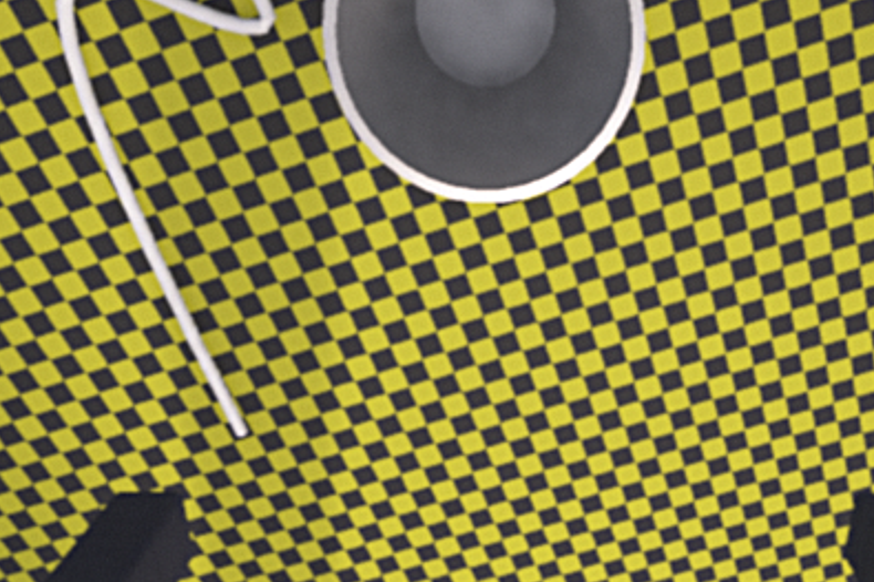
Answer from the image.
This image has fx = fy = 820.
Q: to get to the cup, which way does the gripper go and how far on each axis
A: 0.014 m left, then 0.040 m up, then 0.250 m forward
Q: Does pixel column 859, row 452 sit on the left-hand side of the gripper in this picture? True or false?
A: False
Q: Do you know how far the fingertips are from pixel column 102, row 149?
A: 0.292 m
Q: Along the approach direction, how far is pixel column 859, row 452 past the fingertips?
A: 0.271 m
